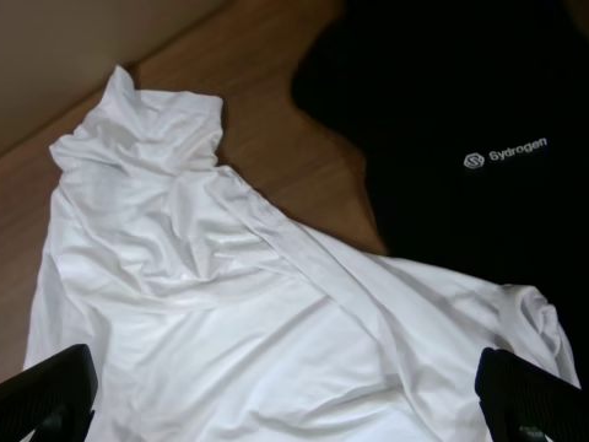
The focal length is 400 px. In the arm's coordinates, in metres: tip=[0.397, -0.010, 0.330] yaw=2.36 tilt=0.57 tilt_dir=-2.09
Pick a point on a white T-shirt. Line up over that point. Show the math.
White T-shirt: pixel (269, 335)
Spot straight below the gripper: (347, 289)
Gap right in the picture ≈ -0.086 m
Gap up in the picture ≈ -0.052 m
Picture right, in the arm's axes = (cos(yaw), sin(yaw)) = (cos(2.36), sin(2.36)) = (-0.710, 0.704)
Picture up, in the arm's axes = (-sin(yaw), cos(yaw)) = (-0.704, -0.710)
Move = gap right · picture right + gap up · picture up = -0.086 · (-0.710, 0.704) + (-0.052) · (-0.704, -0.710) = (0.098, -0.024) m
New position = tip + move = (0.397, -0.010) + (0.098, -0.024) = (0.495, -0.034) m
Distance to move = √(0.098² + (-0.024)²) = 0.101 m
Lined up before the move (within 0.02 m)? 0.101 ≥ 0.02, so no
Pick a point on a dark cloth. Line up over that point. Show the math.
Dark cloth: pixel (443, 80)
Spot straight below the gripper: (347, 289)
Gap right in the picture ≈ 0.104 m
Gap up in the picture ≈ 0.220 m
Picture right, in the arm's axes = (cos(yaw), sin(yaw)) = (cos(2.36), sin(2.36)) = (-0.710, 0.704)
Picture up, in the arm's axes = (-sin(yaw), cos(yaw)) = (-0.704, -0.710)
Move = gap right · picture right + gap up · picture up = 0.104 · (-0.710, 0.704) + 0.220 · (-0.704, -0.710) = (-0.229, -0.083) m
New position = tip + move = (0.397, -0.010) + (-0.229, -0.083) = (0.168, -0.093) m
Distance to move = √((-0.229)² + (-0.083)²) = 0.244 m
Lined up before the move (within 0.02 m)? 0.244 ≥ 0.02, so no
